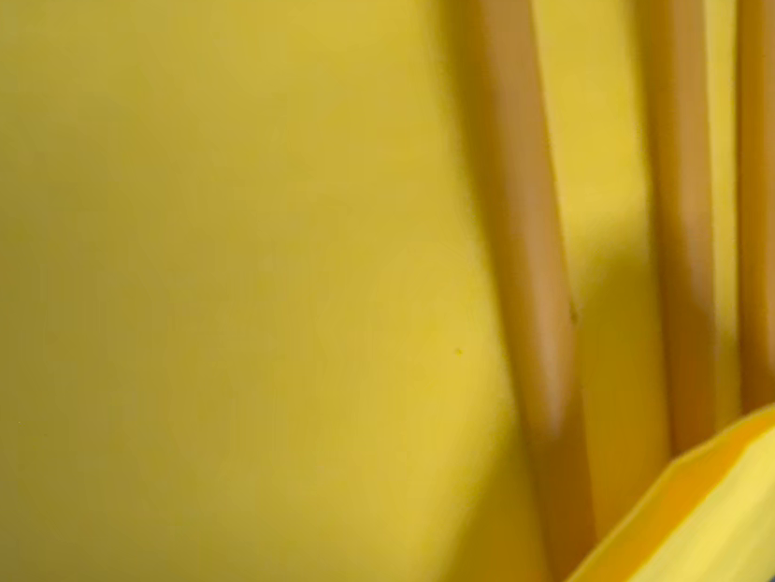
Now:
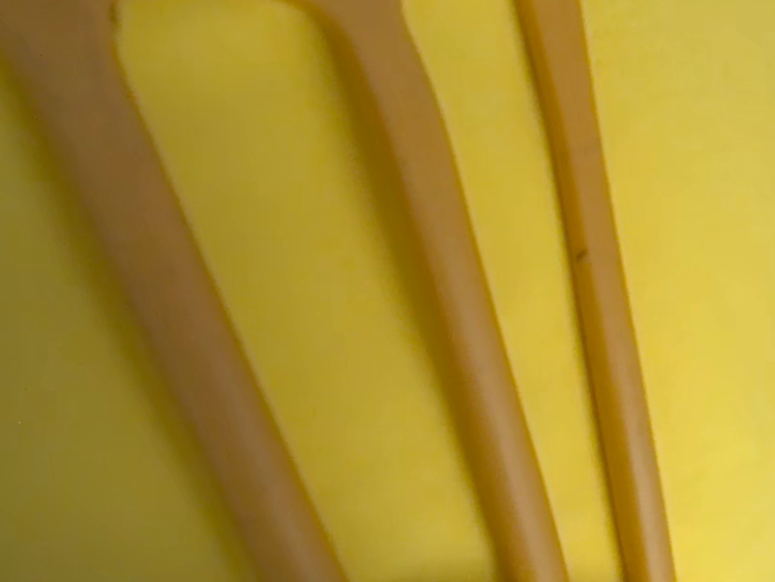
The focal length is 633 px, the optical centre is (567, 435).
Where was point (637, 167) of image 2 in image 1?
out of view
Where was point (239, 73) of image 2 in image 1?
out of view
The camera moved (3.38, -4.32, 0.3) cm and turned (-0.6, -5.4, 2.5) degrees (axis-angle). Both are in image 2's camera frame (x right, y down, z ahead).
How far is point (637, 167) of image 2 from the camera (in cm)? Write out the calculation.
Match in image 1: out of view, so can't triangulate
Depth ≈ 9.4 cm
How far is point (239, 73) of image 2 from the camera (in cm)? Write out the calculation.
Match in image 1: out of view, so can't triangulate
Depth ≈ 6.3 cm
